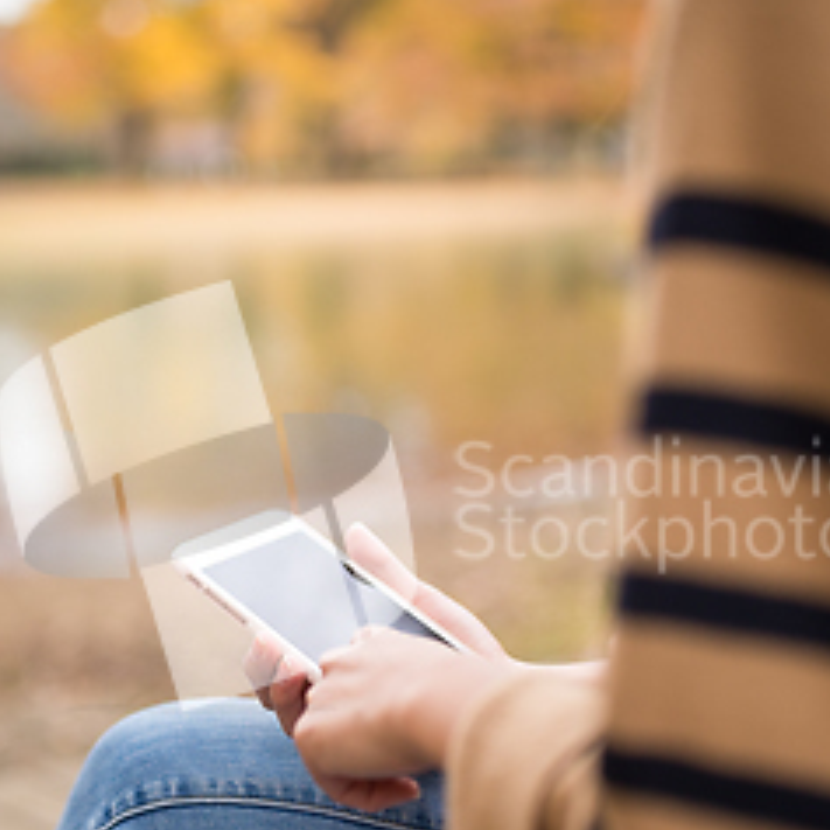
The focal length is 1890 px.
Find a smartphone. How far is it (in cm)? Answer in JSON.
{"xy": [302, 593], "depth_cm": 77.2}
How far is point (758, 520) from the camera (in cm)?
50.0
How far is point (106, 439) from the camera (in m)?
0.861
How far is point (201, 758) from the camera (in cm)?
82.1
